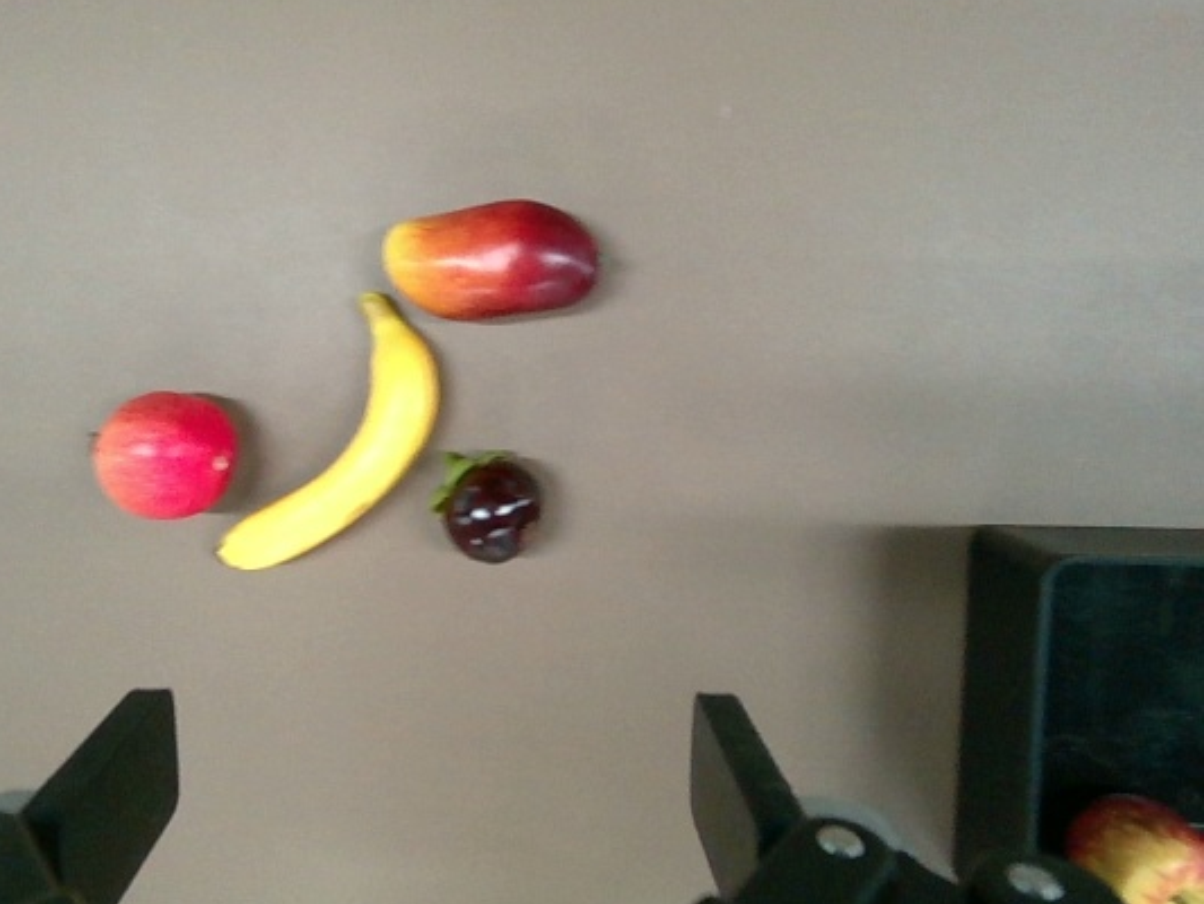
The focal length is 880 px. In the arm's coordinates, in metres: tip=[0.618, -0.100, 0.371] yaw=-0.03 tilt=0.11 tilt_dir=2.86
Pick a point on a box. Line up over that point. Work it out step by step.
Box: pixel (1024, 647)
Where the gripper would land: (538, 477)
Gap right in the image ≈ 0.247 m
Gap up in the image ≈ -0.082 m
Image right, in the arm's axes = (cos(yaw), sin(yaw)) = (cos(-0.03), sin(-0.03)) = (1.000, -0.030)
Image up, in the arm's axes = (-sin(yaw), cos(yaw)) = (0.030, 1.000)
Move = gap right × image right + gap up × image up = 0.247 × (1.000, -0.030) + (-0.082) × (0.030, 1.000) = (0.245, -0.089) m
Goal = tip + move = (0.618, -0.100) + (0.245, -0.089) = (0.863, -0.189) m
Length of the move = √(0.245² + (-0.089)²) = 0.261 m
Already lined up (within 0.02 m)? 0.261 ≥ 0.02, so no
